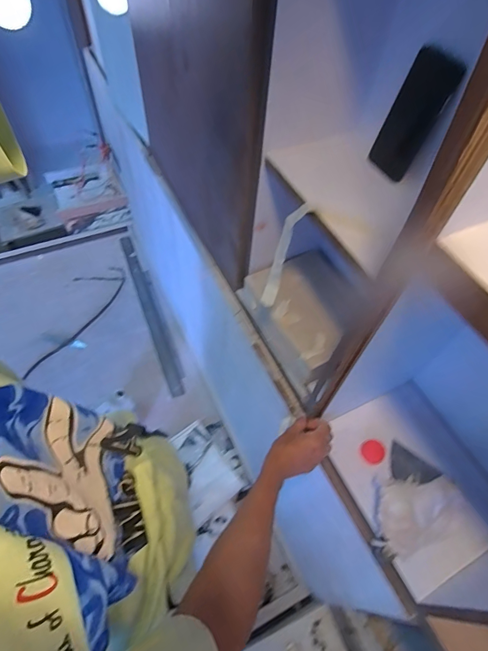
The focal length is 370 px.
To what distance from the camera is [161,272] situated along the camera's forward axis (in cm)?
188.2

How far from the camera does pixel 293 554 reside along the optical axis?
41.83 inches

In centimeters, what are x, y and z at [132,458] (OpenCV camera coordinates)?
(-12.0, 14.2, 39.8)

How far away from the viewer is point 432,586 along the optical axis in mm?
591

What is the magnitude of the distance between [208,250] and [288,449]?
1.986 feet

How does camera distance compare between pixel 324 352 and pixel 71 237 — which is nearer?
pixel 324 352

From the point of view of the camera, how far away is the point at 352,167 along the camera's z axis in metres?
0.711

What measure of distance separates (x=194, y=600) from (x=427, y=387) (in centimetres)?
57.4

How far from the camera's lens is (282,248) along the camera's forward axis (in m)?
0.618

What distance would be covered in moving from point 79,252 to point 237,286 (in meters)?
1.334

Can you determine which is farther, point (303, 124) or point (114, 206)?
point (114, 206)

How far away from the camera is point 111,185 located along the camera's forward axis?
2.028m

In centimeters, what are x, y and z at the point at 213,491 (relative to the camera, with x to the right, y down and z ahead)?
(-10.6, 58.2, 130.2)

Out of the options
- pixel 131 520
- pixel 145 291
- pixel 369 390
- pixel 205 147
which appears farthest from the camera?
pixel 145 291

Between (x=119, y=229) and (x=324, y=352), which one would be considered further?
(x=119, y=229)

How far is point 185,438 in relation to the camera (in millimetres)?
1424

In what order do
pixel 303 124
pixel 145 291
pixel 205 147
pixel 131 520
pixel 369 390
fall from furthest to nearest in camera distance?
1. pixel 145 291
2. pixel 205 147
3. pixel 369 390
4. pixel 303 124
5. pixel 131 520

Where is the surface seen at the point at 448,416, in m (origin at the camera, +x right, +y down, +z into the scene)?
(0.405, 0.181, 0.734)

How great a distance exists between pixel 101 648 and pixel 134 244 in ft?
6.545

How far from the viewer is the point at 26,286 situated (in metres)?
1.789

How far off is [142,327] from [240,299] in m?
0.930

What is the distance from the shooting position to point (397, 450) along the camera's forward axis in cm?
70.8

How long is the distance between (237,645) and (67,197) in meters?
2.172
